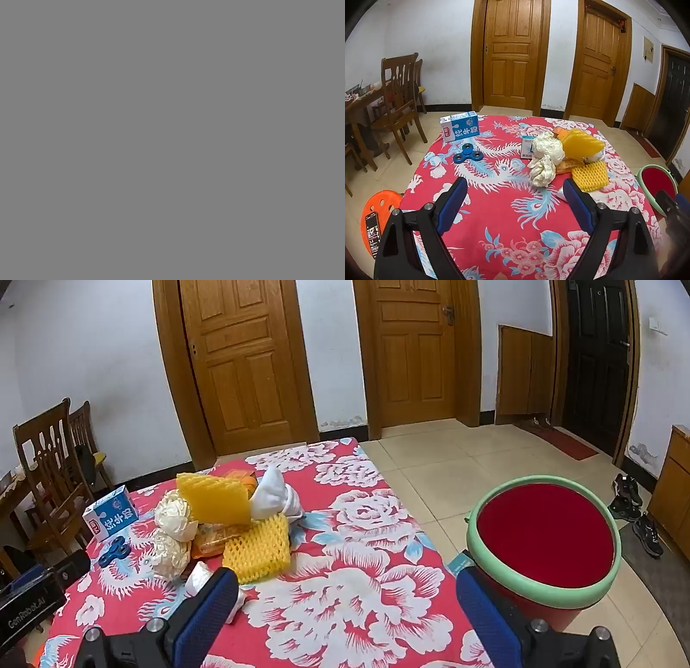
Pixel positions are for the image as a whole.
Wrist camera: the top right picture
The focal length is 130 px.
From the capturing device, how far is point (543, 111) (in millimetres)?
1807

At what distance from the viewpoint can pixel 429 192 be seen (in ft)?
0.68

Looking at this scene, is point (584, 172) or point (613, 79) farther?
point (613, 79)

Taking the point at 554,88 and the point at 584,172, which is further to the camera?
the point at 554,88

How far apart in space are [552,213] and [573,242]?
0.214ft

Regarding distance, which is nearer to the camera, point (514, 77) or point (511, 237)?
point (511, 237)

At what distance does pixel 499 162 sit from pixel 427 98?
7.041ft

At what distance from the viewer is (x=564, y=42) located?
1.22 meters

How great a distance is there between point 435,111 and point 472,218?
2192 mm

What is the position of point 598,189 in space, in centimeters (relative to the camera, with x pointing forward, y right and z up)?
(23.2, 17.8, -10.2)

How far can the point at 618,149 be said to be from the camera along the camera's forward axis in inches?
51.83

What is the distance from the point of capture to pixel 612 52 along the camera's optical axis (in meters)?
1.30

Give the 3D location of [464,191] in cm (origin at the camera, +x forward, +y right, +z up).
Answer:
(10.2, -4.5, -4.2)

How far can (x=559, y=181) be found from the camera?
0.26 meters

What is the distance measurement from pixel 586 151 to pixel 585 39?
6.666 ft

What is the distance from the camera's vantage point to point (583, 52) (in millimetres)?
1405

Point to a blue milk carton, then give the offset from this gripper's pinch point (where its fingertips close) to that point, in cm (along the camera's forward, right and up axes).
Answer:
(460, 127), offset (21.0, -15.1, 7.6)

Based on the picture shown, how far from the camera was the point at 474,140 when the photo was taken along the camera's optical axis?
1.170ft
